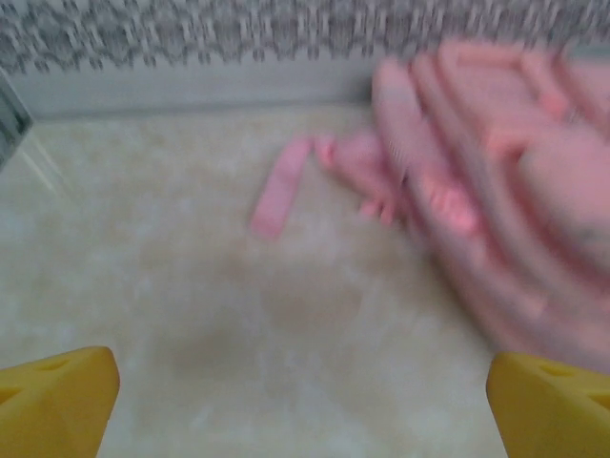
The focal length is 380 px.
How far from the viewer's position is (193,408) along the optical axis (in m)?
0.226

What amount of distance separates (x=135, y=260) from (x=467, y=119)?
0.942 feet

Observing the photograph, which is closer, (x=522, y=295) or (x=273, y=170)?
(x=522, y=295)

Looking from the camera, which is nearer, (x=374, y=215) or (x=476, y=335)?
(x=476, y=335)

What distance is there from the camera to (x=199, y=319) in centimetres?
26.3

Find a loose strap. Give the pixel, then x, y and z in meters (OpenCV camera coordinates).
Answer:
[279, 188], at (-0.017, -0.039, 0.335)

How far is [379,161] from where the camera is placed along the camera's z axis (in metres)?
0.308

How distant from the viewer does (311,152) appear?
1.214 feet

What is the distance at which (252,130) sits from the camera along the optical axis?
0.396 metres

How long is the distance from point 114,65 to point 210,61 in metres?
0.105

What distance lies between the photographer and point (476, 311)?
239mm

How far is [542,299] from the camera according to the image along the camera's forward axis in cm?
20.5

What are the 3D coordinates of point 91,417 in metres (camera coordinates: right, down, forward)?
(-0.048, 0.042, 0.085)

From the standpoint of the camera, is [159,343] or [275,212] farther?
[275,212]

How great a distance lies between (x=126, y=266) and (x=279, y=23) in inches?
11.09

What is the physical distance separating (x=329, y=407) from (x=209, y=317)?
0.333 ft

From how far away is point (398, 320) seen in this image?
0.258 metres

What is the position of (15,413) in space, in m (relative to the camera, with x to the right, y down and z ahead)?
(-0.049, 0.031, 0.064)
